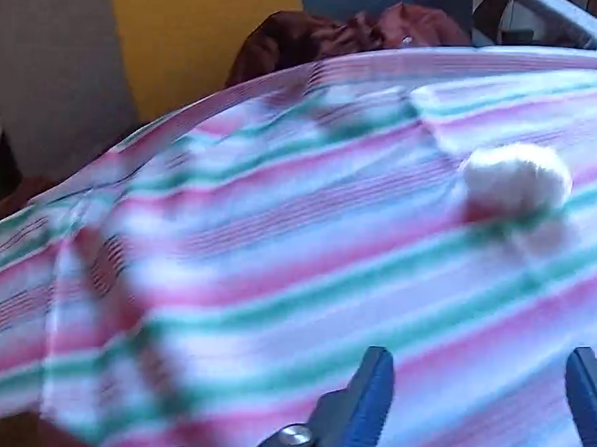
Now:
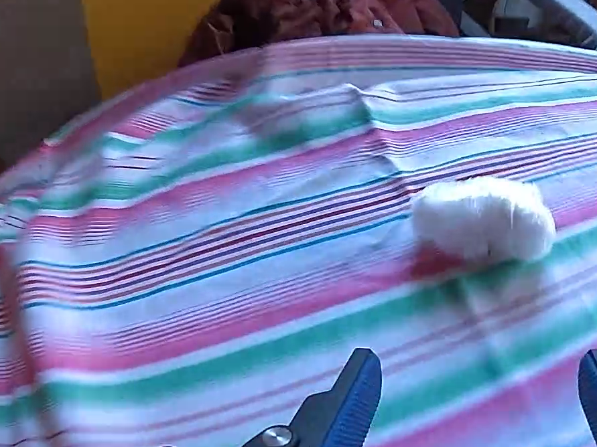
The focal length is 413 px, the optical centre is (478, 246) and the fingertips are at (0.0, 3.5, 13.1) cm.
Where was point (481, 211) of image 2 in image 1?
[514, 171]
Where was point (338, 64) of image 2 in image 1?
[383, 73]
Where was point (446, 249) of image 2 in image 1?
[490, 200]
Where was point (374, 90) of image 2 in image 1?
[416, 92]
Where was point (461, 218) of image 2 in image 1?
[499, 177]
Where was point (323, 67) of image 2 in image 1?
[371, 76]
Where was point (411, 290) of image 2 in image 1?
[465, 232]
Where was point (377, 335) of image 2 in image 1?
[443, 264]
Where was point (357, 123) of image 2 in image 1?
[407, 117]
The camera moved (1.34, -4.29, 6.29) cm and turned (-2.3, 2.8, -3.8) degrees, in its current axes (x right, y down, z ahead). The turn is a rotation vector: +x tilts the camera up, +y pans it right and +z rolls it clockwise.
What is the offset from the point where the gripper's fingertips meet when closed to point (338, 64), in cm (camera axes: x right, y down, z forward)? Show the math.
Match in image 1: (383, 73)
Lens distortion: too large to triangulate
Depth ~ 28.1 cm
Right of the camera ~ -10.7 cm
Down from the camera ~ -14.0 cm
From the fingertips = (right, down, depth) - fingertips = (-10.7, -14.0, 28.1) - (0.0, 3.5, 13.1) = (-10.7, -17.5, 15.0) cm
Would closing now pinch that exact spot? no
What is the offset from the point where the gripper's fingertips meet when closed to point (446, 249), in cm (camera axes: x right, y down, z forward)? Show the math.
Match in image 1: (490, 200)
Lens distortion: small
Without the rotation = (490, 200) rotated by (2.3, -2.8, 3.8) degrees = (473, 183)
Parallax in y = 183 - 249 = -66 px
Pixels from centre = 183 - 246 = -63 px
Depth = (focal length * move down - pixels from centre * move ahead) / parallax = (413 * (-4.29) - (-63) * 6.29) / (-66) = (-1771.77 - (-396.27)) / (-66) = -1375.5 / (-66) = 20.8 cm
Right of the camera = (x - centre x) * depth / focal length = (446 - 478) * 20.8 / 413 = -1.6 cm
Down from the camera = (y - centre y) * depth / focal length = (249 - 246) * 20.8 / 413 = 0.2 cm
From the fingertips = (right, down, depth) - fingertips = (-1.6, 0.2, 20.8) - (0.0, 3.5, 13.1) = (-1.6, -3.3, 7.7) cm
Would closing now pinch that exact spot? no
